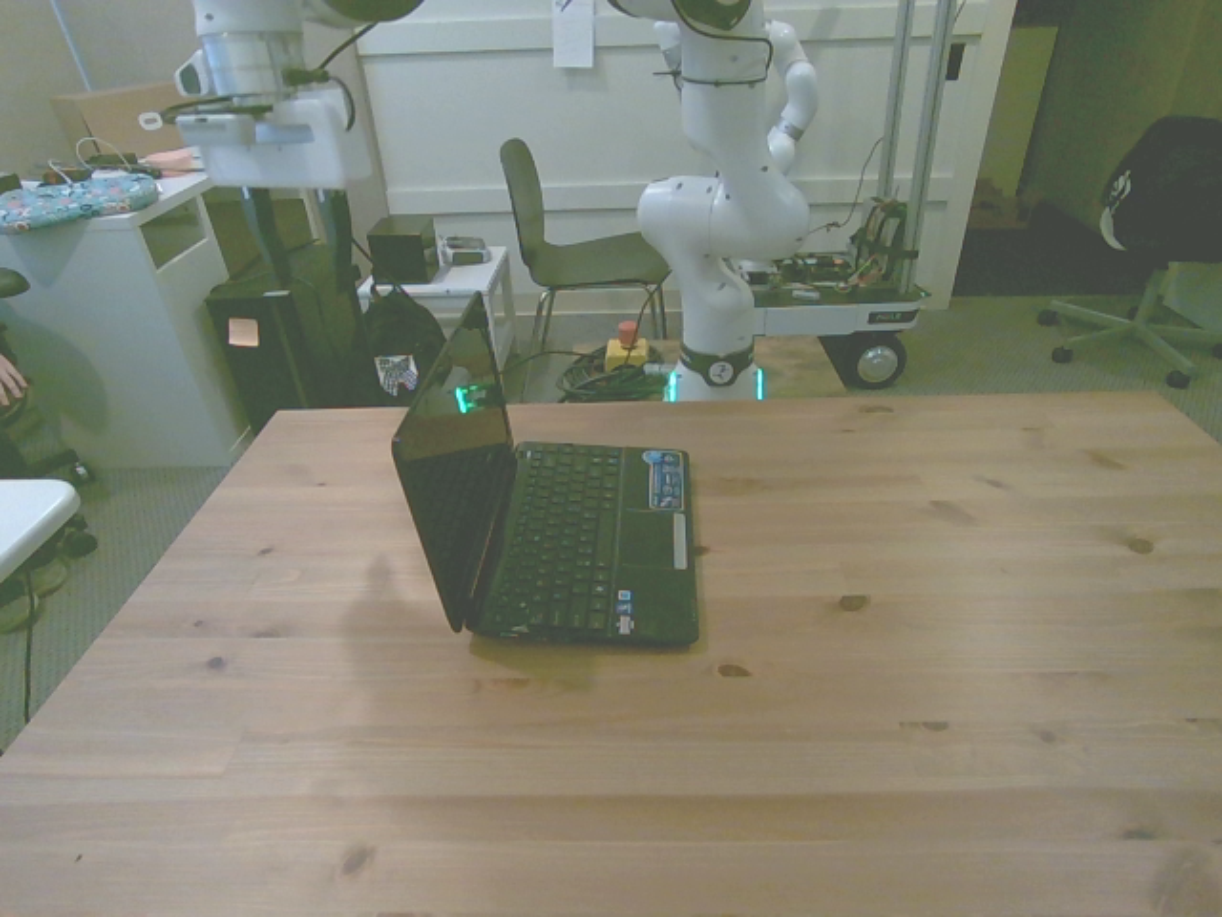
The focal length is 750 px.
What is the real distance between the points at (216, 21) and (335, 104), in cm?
10.9
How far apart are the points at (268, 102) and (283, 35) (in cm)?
5.6
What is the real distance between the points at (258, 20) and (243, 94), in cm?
6.2
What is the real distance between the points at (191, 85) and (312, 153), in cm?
13.5
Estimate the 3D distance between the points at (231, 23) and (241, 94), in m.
0.054
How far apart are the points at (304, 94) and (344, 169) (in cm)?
6.6
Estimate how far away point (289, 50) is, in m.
0.646
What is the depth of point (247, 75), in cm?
63.6
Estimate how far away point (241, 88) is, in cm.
64.0
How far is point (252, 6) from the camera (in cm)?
62.0
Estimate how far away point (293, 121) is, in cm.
65.8
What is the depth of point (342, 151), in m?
0.648
